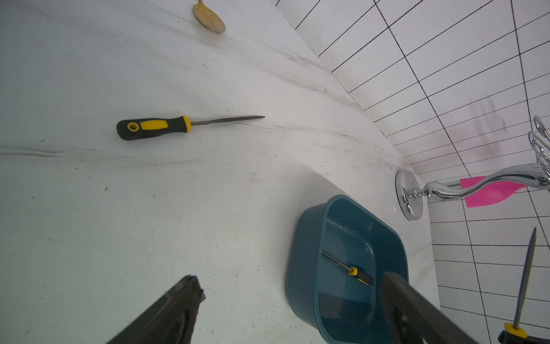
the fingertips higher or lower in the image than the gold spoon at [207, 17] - lower
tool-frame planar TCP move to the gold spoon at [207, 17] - left by 0.10 meters / up by 0.14 meters
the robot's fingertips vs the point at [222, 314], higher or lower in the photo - higher
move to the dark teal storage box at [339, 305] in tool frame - right by 0.09 meters / down by 0.23 meters / forward by 0.12 meters
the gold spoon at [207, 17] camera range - 0.26 meters
